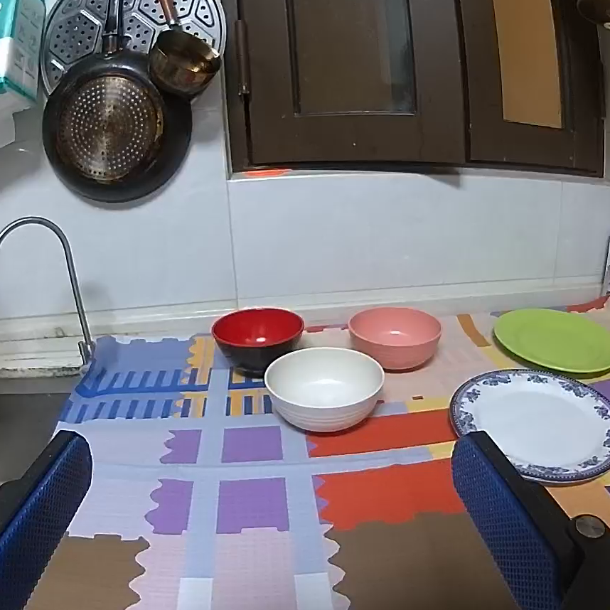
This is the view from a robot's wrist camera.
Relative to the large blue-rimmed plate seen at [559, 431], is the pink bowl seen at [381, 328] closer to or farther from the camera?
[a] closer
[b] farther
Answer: b
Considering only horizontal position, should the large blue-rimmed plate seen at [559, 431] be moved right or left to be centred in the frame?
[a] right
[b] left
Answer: b
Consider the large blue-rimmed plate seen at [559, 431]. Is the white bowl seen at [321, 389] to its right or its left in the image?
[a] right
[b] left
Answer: b
